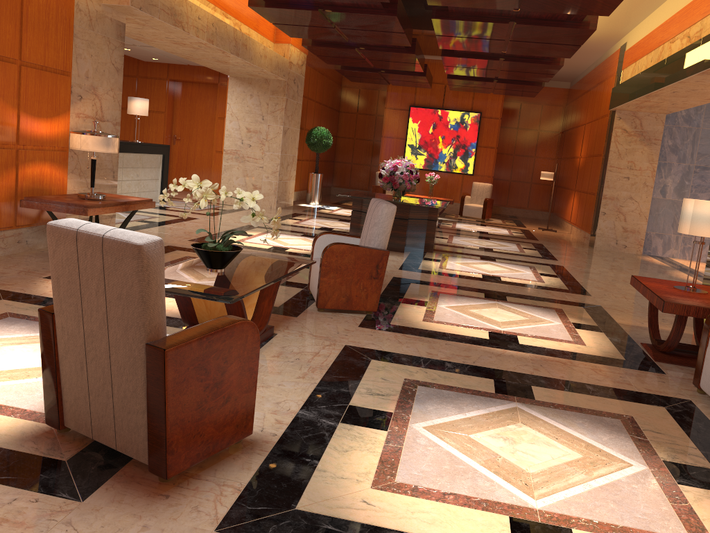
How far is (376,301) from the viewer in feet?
17.1

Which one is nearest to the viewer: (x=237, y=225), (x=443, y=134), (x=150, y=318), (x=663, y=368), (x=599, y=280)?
(x=150, y=318)

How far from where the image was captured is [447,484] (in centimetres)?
260

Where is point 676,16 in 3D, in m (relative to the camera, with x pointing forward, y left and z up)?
(8.78, -4.59, 3.22)

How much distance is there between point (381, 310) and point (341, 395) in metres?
2.06

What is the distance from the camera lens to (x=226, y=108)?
43.7 ft

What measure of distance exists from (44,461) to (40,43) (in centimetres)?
500

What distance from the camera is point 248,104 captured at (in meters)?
13.2

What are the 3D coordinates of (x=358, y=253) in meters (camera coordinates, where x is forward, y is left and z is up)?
(5.12, -0.03, -0.10)

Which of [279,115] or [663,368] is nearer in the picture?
[663,368]

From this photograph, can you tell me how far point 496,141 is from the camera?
16891 mm

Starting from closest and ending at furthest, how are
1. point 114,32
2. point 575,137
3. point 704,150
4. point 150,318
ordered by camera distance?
point 150,318 < point 114,32 < point 704,150 < point 575,137

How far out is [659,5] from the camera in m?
9.72

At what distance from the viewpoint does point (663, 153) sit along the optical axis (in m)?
11.9

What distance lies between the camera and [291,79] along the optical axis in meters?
13.3

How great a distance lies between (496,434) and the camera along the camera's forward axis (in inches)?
124

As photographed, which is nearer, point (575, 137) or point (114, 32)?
point (114, 32)

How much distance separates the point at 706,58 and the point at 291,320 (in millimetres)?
5839

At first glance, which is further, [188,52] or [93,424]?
[188,52]

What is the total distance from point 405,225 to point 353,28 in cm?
324

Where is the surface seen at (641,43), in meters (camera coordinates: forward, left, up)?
(10.54, -4.92, 3.40)

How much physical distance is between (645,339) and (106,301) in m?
4.72

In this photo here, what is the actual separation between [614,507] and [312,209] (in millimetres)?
11879
